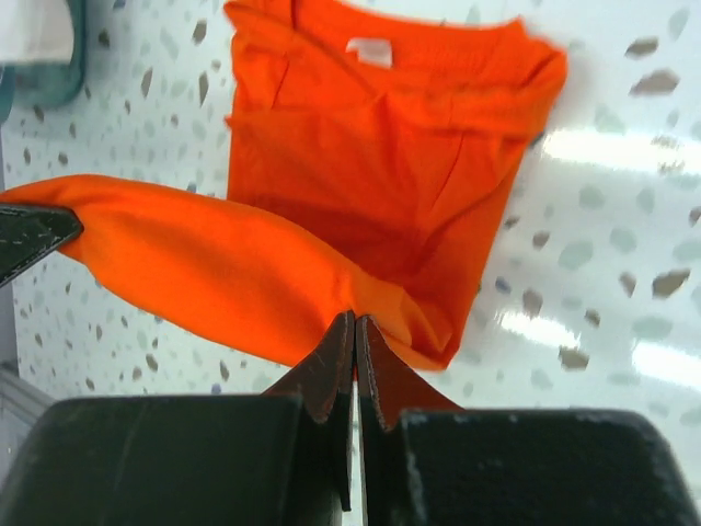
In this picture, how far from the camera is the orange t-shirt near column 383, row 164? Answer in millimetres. 292 mm
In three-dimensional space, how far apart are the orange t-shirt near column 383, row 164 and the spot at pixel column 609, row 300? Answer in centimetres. 16.4 cm
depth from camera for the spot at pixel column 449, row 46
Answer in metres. 0.265 m
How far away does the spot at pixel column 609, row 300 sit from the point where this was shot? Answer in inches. 10.0 in
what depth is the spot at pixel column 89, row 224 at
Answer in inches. 8.2 in
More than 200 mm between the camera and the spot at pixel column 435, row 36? yes
